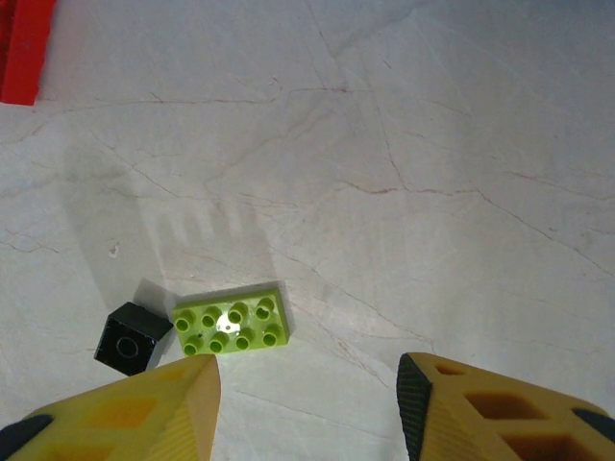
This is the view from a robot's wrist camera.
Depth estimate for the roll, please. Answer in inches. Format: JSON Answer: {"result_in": null}
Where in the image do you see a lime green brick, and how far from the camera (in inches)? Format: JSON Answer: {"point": [232, 327], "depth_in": 8.4}
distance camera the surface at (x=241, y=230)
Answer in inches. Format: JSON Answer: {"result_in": 8.3}
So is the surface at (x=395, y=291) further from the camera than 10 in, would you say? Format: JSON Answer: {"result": false}
